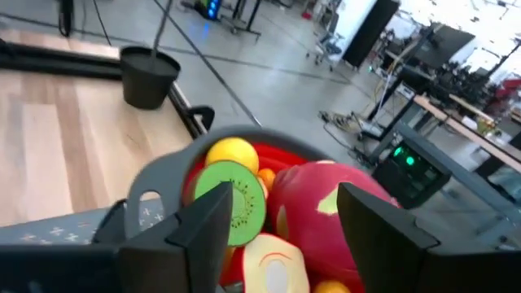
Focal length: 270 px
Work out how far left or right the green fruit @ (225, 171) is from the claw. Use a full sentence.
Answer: The side offset from the fingertips to the green fruit @ (225, 171) works out to 1.3 in left.
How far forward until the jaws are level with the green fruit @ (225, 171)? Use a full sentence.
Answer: Moving straight along its axis, the tool tip reaches the level of the green fruit @ (225, 171) after 1.9 in.
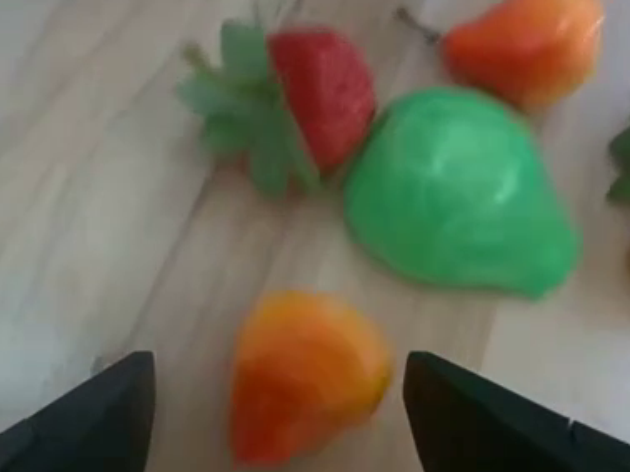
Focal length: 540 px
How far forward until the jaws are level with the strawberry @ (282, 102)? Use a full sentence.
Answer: Moving straight along its axis, the tool tip reaches the level of the strawberry @ (282, 102) after 0.7 in.
